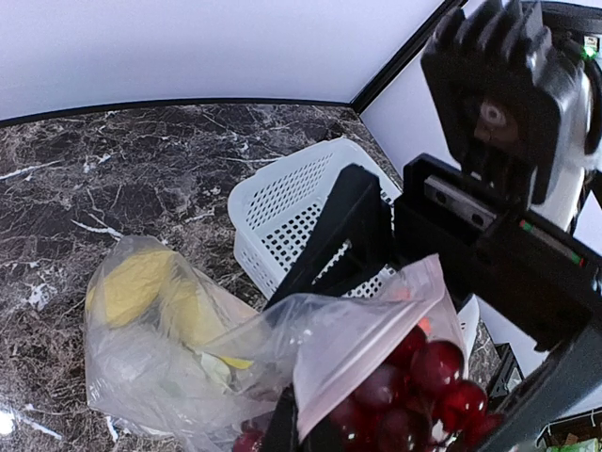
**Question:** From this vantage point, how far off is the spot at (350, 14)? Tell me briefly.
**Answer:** It's 50.4 centimeters away.

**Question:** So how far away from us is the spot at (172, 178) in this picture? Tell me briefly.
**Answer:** Depth: 40.3 centimeters.

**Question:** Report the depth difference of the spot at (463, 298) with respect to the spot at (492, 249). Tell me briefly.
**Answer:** Roughly 3.6 centimeters farther from the camera.

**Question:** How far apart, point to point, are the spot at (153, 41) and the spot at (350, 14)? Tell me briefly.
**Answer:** I'd say 35.5 centimeters.

